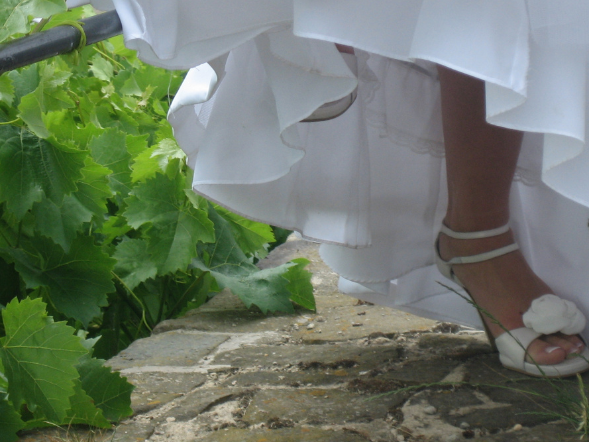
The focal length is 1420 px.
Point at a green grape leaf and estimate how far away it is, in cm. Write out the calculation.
Pixel: (38, 358)
Endpoints: (17, 299), (58, 422)
Apparent size = √((58 - 17)² + (422 - 299)²) = 130 px
Real size ≈ 11.7 cm
Distance from the camera = focal length · real size / apparent size = 1420 · 11.7 / 130 = 127.8 cm
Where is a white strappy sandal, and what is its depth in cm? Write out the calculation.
Pixel: (534, 317)
Endpoints: (442, 225), (576, 372)
Apparent size = √((576 - 442)² + (372 - 225)²) = 199 px
Real size ≈ 20.8 cm
Distance from the camera = focal length · real size / apparent size = 1420 · 20.8 / 199 = 148.4 cm
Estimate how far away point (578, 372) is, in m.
1.481
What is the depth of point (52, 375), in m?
1.277
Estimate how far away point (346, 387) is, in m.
1.501
